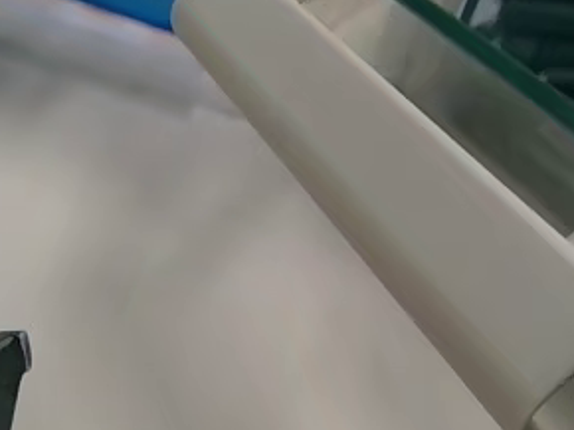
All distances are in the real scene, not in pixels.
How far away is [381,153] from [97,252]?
0.464ft

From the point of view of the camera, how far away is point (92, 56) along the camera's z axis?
347 millimetres

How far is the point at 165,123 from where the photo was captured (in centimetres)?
31.1

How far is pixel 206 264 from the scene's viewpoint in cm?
23.9

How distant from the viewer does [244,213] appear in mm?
269

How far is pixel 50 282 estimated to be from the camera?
217 millimetres

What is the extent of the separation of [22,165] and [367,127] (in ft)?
0.595

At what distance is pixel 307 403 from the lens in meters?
0.199

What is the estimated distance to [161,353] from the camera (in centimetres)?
20.2

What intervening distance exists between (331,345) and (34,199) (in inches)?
4.20

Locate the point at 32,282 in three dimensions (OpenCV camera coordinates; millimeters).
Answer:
(-71, 19, 215)

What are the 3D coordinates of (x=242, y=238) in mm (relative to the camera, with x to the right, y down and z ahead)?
(-15, 8, 256)

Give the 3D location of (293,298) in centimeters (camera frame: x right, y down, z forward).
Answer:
(0.2, 2.5, 23.5)

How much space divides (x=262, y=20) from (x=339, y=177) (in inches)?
1.31

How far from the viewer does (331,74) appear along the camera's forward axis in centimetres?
12.0

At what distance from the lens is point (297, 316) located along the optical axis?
22.8 cm

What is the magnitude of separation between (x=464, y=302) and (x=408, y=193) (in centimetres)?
1.7
